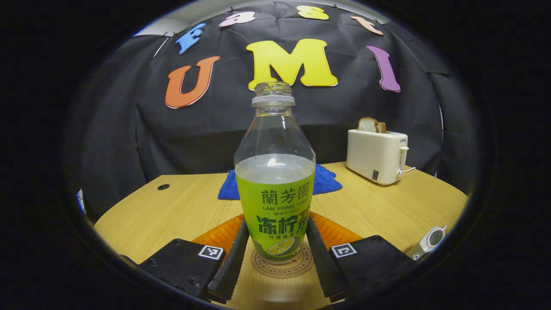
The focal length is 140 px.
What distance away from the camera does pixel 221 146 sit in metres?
0.483

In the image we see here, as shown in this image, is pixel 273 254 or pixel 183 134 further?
pixel 183 134

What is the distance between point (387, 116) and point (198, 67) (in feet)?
3.000

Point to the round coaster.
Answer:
[301, 268]

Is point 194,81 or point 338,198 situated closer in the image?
point 338,198

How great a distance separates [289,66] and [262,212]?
1.783ft

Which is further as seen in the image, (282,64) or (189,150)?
(189,150)

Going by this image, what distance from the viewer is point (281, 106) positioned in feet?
0.297

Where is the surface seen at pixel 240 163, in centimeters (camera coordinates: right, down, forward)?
(-2.3, 0.4, 9.0)

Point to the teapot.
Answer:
(430, 241)

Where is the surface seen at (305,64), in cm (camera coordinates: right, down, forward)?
(11.7, -40.7, 40.0)

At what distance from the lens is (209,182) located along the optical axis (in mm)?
414

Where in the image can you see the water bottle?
(275,172)

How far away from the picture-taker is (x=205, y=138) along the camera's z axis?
0.473 meters

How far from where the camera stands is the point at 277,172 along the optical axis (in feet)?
0.269

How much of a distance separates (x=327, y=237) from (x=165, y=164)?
71.5 centimetres

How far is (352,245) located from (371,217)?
0.642ft

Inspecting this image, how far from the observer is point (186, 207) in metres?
0.262

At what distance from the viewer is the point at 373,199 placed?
245 millimetres

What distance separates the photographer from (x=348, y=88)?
1.357 feet
